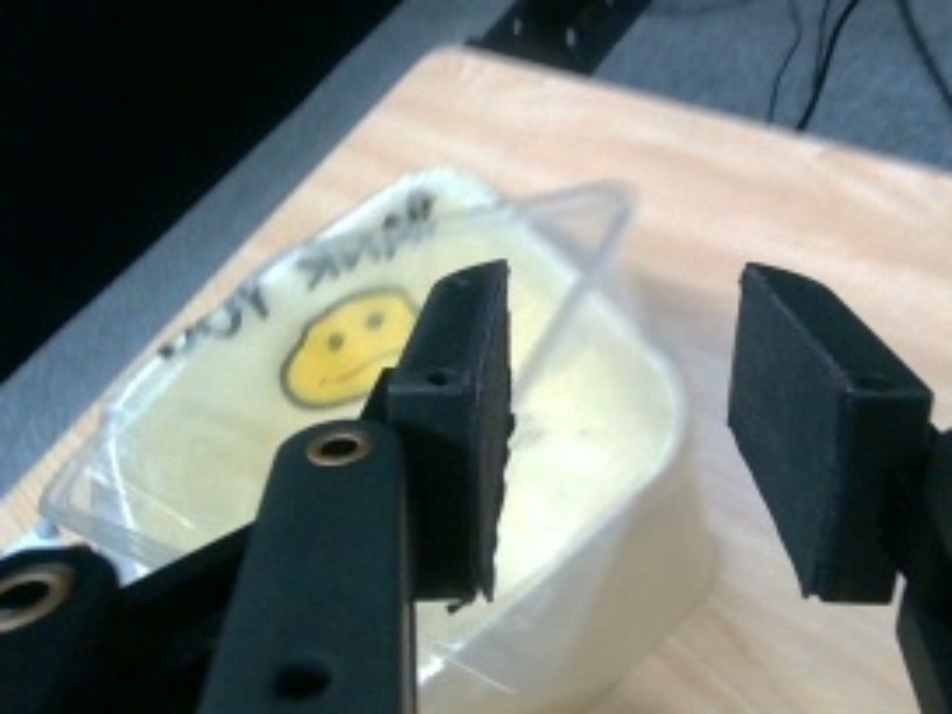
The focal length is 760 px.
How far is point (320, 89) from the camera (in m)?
1.48
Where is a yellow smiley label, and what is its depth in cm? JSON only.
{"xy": [351, 344], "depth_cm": 31.7}
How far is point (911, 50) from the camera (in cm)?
124.9
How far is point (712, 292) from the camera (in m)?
0.39
